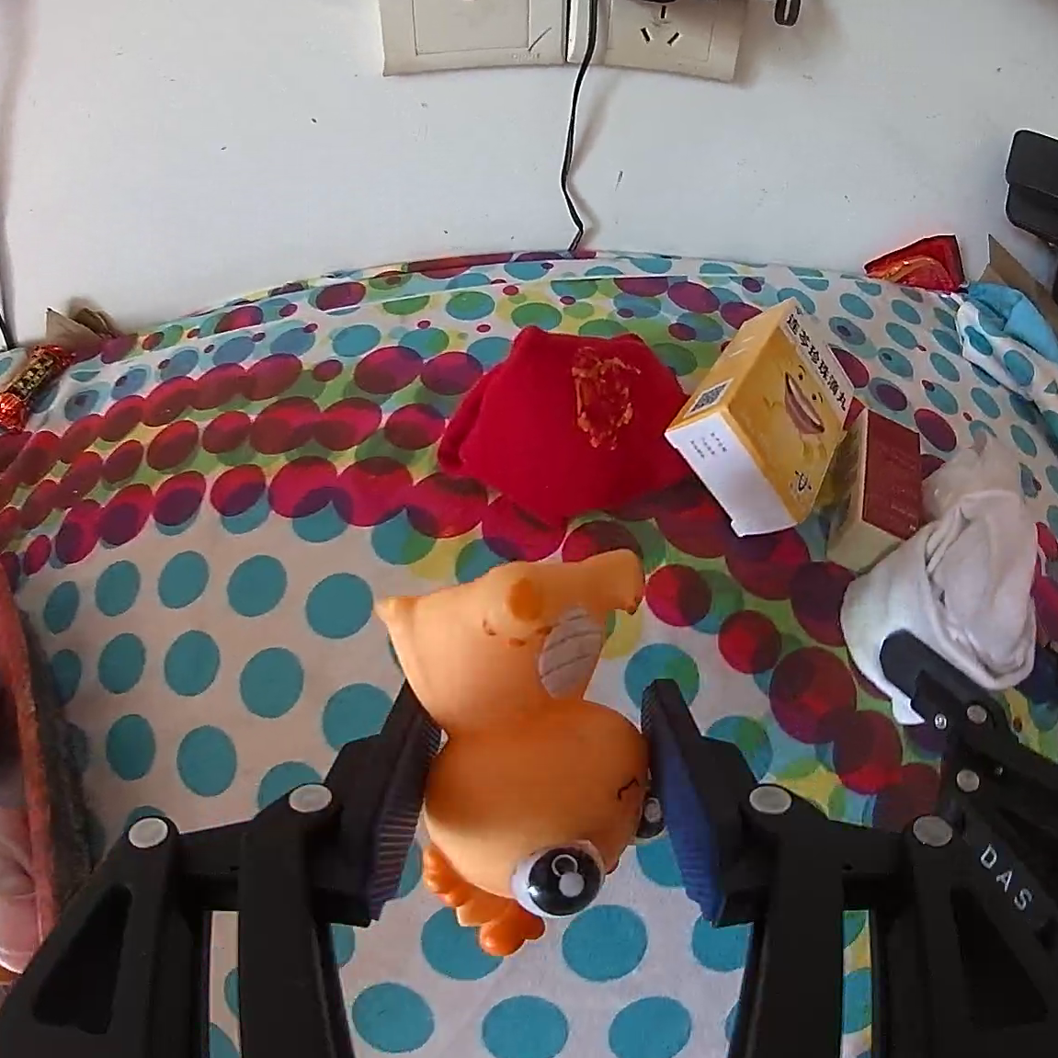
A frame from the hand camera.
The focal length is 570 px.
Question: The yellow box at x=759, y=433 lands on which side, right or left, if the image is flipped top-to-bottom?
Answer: right

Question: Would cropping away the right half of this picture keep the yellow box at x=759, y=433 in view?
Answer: no

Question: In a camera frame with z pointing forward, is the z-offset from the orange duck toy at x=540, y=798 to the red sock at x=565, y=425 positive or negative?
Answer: positive

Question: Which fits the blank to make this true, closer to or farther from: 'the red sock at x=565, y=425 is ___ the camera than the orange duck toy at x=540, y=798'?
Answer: farther from

